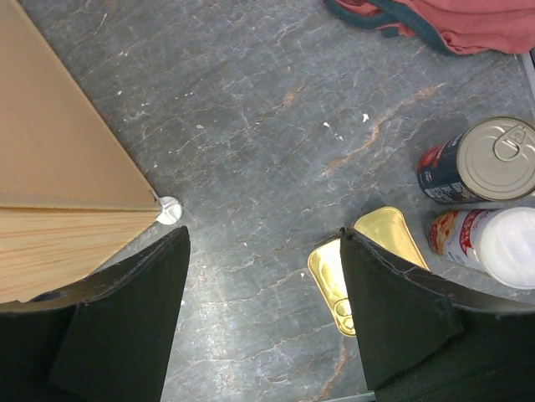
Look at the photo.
**Question:** If fog creeps into the image from the top edge, which of the dark round can at pixel 487,163 or the white-lidded can at pixel 487,240 is swallowed first?
**Answer:** the dark round can

**Question:** Scanning this image right to left, as in Arabic, would you reach the dark round can at pixel 487,163 before or after the centre?
**Answer:** before

**Question:** If an object at the centre and the red cloth at pixel 471,27 were listed from right to left, would the red cloth at pixel 471,27 be listed before or after the centre object?
**Answer:** before

